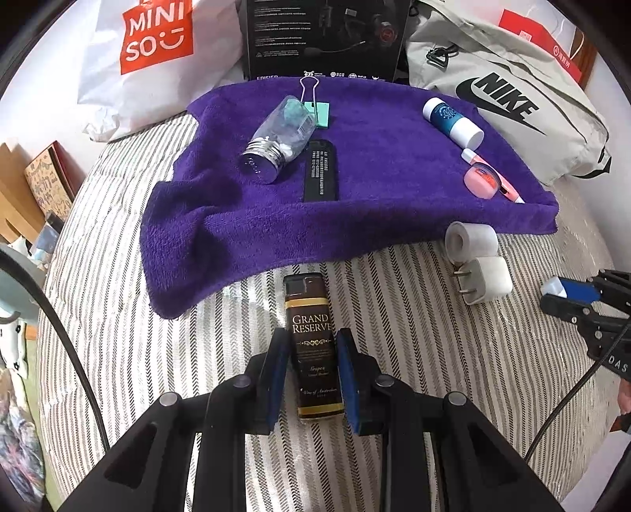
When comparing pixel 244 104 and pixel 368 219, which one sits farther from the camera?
pixel 244 104

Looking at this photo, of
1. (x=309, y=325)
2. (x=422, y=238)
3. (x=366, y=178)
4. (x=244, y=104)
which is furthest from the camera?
(x=244, y=104)

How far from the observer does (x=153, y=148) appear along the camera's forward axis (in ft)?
0.664

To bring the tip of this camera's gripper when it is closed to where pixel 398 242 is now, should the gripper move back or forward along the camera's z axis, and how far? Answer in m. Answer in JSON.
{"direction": "forward", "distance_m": 0.020}

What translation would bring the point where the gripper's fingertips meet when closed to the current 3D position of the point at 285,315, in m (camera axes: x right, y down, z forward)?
(-0.015, -0.012, 0.003)

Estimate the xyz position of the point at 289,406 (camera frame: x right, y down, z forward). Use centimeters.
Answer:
(-1.1, 6.9, 11.1)

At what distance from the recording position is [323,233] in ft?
0.420

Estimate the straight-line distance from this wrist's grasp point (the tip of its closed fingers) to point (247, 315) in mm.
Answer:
38

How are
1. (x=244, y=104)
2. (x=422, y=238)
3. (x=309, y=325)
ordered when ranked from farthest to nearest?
(x=244, y=104)
(x=422, y=238)
(x=309, y=325)

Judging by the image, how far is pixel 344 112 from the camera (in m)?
0.225

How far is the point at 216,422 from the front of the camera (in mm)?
58

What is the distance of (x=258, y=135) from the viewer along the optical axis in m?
0.149

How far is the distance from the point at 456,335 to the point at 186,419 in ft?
0.494

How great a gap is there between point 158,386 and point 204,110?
0.749 feet

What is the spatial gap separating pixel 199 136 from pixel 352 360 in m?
0.183

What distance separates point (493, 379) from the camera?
0.379ft

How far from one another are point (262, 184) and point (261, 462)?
0.179 metres

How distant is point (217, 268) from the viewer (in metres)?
0.128

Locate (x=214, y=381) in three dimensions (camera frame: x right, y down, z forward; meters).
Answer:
(-0.053, 0.058, 0.115)

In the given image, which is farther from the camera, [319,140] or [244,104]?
[244,104]

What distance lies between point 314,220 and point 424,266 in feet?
0.271

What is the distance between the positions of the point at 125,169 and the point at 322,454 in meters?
0.311

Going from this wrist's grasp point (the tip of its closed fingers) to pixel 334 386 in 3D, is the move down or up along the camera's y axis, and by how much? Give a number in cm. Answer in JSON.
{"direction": "down", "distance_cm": 2.0}

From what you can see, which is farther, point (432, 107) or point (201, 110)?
point (432, 107)

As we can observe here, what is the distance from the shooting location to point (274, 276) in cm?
14.2

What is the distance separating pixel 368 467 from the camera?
0.313 ft

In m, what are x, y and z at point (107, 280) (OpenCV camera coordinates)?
(-0.155, 0.005, 0.136)
